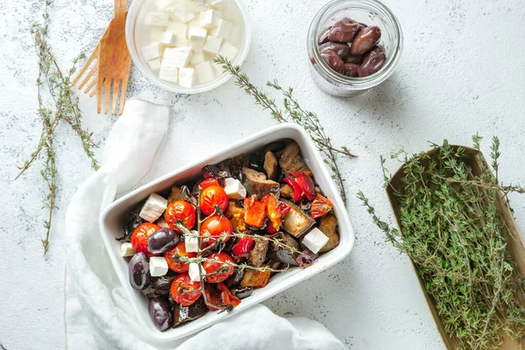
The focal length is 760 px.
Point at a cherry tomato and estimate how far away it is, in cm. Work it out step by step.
Location: (143, 237)
Edge pixels: (138, 252), (148, 222)
Size in the image = √((148 − 138)² + (252 − 222)²) = 32 px
Physical size ≈ 2.7 cm
Depth = focal length × physical size / size in the image = 760 × 2.7 / 32 = 64.1 cm
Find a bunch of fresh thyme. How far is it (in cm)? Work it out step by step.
Location: (291, 117)
Edge pixels: (218, 56), (346, 192)
Size in the image = √((346 − 218)² + (192 − 56)²) = 187 px
Physical size ≈ 17.3 cm
Depth = focal length × physical size / size in the image = 760 × 17.3 / 187 = 70.3 cm
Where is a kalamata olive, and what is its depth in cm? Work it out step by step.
Location: (139, 271)
Edge pixels: (138, 253), (140, 290)
Size in the image = √((140 − 138)² + (290 − 253)²) = 37 px
Physical size ≈ 3.1 cm
Depth = focal length × physical size / size in the image = 760 × 3.1 / 37 = 63.7 cm
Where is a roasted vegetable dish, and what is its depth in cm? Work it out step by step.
Location: (227, 233)
Edge pixels: (130, 283), (318, 187)
Size in the image = √((318 − 130)² + (283 − 187)²) = 211 px
Physical size ≈ 18.0 cm
Depth = focal length × physical size / size in the image = 760 × 18.0 / 211 = 64.8 cm
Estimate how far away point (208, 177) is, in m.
0.661
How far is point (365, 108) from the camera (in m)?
0.727
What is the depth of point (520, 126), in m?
0.734
